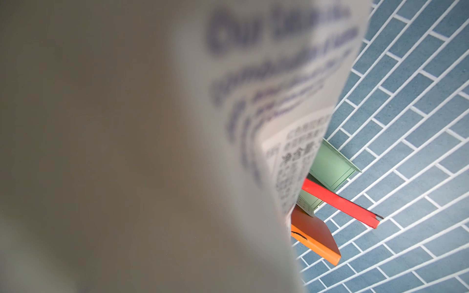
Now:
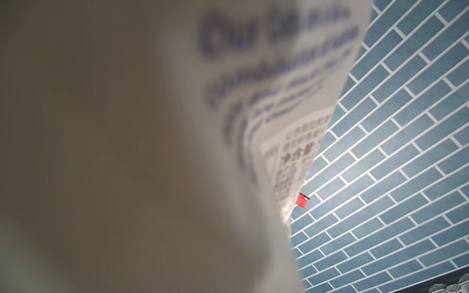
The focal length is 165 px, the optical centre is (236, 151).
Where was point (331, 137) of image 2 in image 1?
[408, 148]
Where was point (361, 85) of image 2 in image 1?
[445, 81]
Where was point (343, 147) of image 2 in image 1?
[427, 160]
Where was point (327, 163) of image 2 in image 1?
[407, 181]
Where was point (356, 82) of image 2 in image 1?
[435, 79]
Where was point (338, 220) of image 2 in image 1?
[436, 258]
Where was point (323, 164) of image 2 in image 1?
[400, 182]
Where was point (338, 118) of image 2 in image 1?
[415, 125]
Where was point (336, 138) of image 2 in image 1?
[416, 149]
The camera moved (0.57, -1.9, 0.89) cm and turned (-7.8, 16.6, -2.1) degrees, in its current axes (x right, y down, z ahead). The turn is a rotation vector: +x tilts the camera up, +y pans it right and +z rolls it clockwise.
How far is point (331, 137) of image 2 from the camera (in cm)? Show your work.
In image 1: (408, 148)
Lens distortion: small
Without the rotation = (408, 148) rotated by (7.8, -16.6, 2.1) degrees = (331, 132)
Disparity in y = 132 − 137 = -5 px, too small to triangulate
Depth ≈ 55.1 cm
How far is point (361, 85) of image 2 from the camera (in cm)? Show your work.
In image 1: (445, 81)
Lens distortion: small
Without the rotation = (445, 81) rotated by (7.8, -16.6, 2.1) degrees = (361, 80)
Disparity in y = 80 − 85 = -5 px, too small to triangulate
Depth ≈ 48.5 cm
